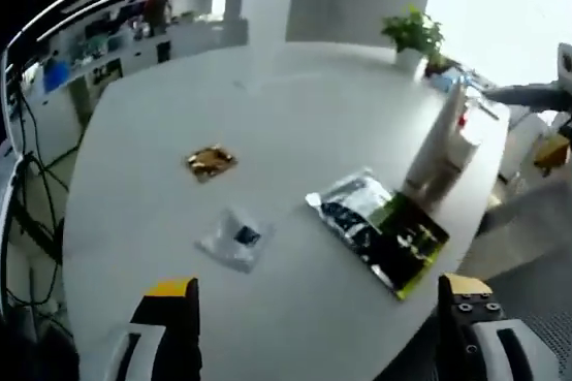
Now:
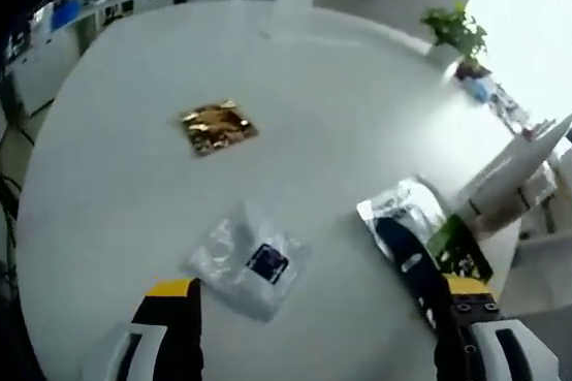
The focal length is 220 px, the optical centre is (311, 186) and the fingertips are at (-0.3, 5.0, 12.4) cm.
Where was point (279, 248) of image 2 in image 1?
[254, 228]
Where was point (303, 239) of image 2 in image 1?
[270, 221]
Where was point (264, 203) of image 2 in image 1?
[245, 204]
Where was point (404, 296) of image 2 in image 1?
[349, 255]
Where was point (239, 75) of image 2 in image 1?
[222, 123]
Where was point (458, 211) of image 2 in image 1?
[401, 189]
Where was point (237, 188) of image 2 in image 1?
[227, 198]
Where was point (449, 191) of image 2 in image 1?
[399, 175]
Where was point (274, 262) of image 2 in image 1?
[251, 236]
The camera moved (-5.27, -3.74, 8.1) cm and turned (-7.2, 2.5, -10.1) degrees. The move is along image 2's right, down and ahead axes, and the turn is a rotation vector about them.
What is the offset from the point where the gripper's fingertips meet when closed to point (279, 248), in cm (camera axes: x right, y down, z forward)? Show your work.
Match in image 1: (254, 228)
Lens distortion: small
With the camera's turn undone = (254, 228) rotated by (7.2, -2.5, 10.1) degrees = (240, 189)
Disparity in y = 189 - 248 = -59 px
Pixels from centre = 189 - 186 = 3 px
Depth = (focal length * move down - pixels from centre * move ahead) / disparity = (220 * (-3.74) - 3 * 8.1) / (-59) = (-822.8 - 24.3) / (-59) = -847.1 / (-59) = 14.4 cm
Right of the camera ~ -2.2 cm
Down from the camera ~ 4.2 cm
From the fingertips = (right, down, depth) - fingertips = (-2.2, 4.2, 14.4) - (-0.3, 5.0, 12.4) = (-1.9, -0.8, 2.0) cm
Is that point where the fingertips would close? no
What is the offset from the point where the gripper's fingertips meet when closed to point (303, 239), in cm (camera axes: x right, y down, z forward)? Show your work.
Match in image 1: (270, 221)
Lens distortion: small
With the camera's turn undone = (270, 221) rotated by (7.2, -2.5, 10.1) degrees = (257, 185)
Disparity in y = 185 - 239 = -54 px
Pixels from centre = 185 - 186 = -1 px
Depth = (focal length * move down - pixels from centre * move ahead) / disparity = (220 * (-3.74) - (-1) * 8.1) / (-54) = (-822.8 - (-8.1)) / (-54) = -814.7 / (-54) = 15.1 cm
Right of the camera = (x - centre x) * depth / focal length = (303 - 311) * 15.1 / 220 = -0.5 cm
Down from the camera = (y - centre y) * depth / focal length = (239 - 186) * 15.1 / 220 = 3.6 cm
From the fingertips = (right, down, depth) - fingertips = (-0.5, 3.6, 15.1) - (-0.3, 5.0, 12.4) = (-0.2, -1.4, 2.7) cm
Is that point where the fingertips would close? no
